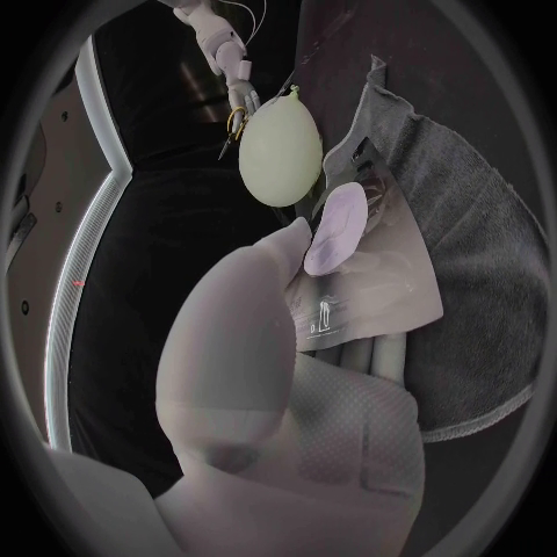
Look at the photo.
[request] Give me the depth of the point at (236, 170). Reply in plain English.
[reply] I'd estimate 100.1 centimeters.
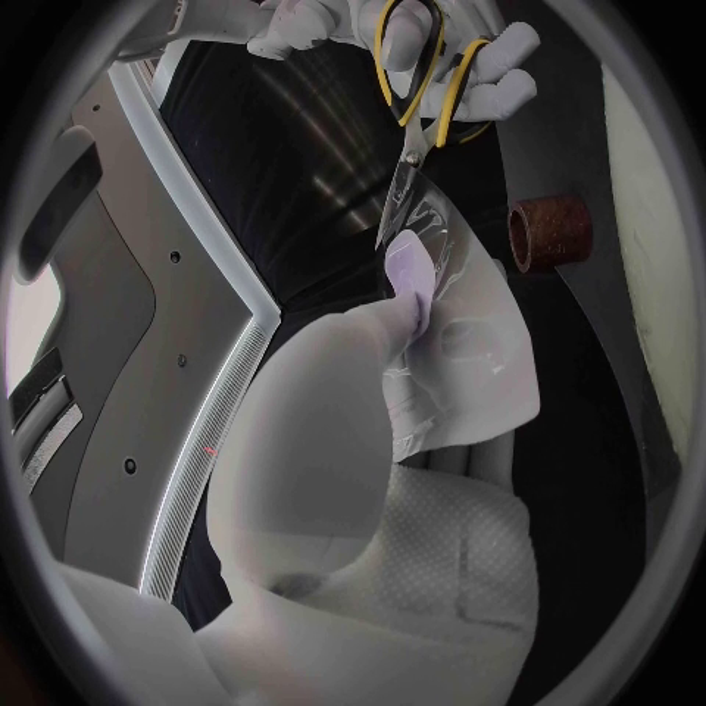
[request] Give me the depth of the point at (350, 212). Reply in plain English.
[reply] I'd estimate 100.5 centimeters.
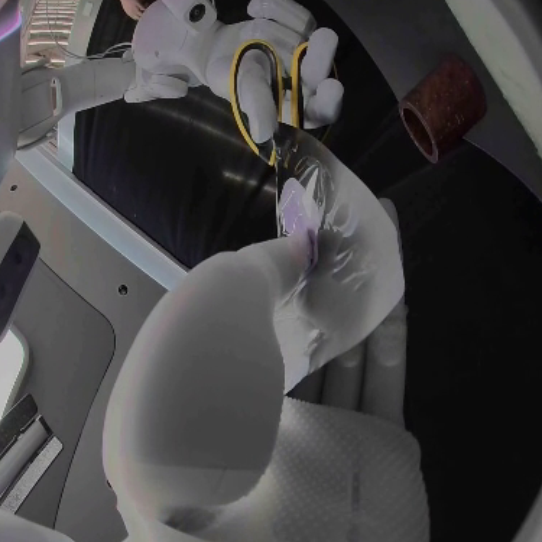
[request] Give me the depth of the point at (104, 344). Reply in plain English.
[reply] I'd estimate 91.4 centimeters.
